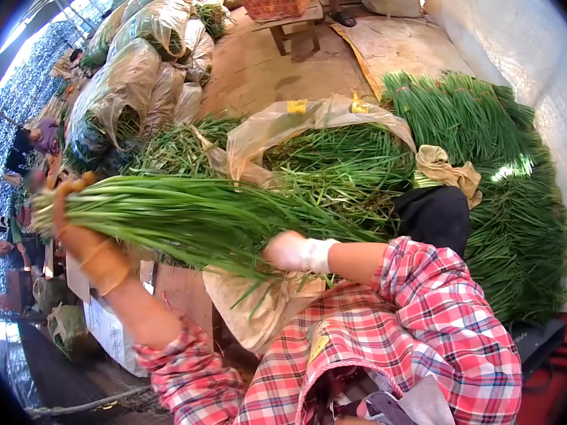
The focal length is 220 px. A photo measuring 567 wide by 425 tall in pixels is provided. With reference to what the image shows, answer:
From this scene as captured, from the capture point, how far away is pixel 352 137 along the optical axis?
0.706 metres

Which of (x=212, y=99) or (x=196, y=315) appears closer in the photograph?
(x=196, y=315)

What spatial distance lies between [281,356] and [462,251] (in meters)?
0.385

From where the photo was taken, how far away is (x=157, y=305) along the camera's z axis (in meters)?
0.223

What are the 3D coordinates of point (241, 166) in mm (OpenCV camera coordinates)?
(-129, -138, 646)

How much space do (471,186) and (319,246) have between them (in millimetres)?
589

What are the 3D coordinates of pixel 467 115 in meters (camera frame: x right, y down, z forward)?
(0.711, -0.377, 0.552)

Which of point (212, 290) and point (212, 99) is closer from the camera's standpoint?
point (212, 290)

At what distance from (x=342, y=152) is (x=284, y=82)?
63.8cm

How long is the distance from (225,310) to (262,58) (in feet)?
4.510

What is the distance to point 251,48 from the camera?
1.170 meters

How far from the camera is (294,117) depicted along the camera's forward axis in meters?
0.721

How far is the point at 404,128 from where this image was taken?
24.65 inches

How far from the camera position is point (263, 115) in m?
0.669

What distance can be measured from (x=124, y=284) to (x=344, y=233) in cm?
52.4

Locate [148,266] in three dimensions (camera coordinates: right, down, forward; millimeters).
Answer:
(-492, 197, 667)

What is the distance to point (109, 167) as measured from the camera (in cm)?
88.1

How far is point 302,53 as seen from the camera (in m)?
1.042

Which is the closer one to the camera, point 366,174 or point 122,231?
point 122,231

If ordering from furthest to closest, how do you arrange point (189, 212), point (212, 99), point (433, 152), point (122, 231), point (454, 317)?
point (212, 99)
point (433, 152)
point (189, 212)
point (122, 231)
point (454, 317)

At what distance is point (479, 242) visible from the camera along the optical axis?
494 millimetres

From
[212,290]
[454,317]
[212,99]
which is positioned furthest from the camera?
[212,99]

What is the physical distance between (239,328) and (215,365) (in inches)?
7.79
